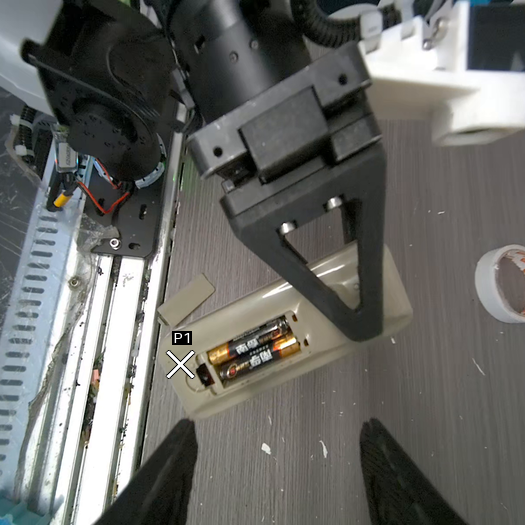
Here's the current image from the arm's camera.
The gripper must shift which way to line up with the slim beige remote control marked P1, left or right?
My answer: left.
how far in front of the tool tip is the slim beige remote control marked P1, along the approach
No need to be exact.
2 inches from the fingertips.
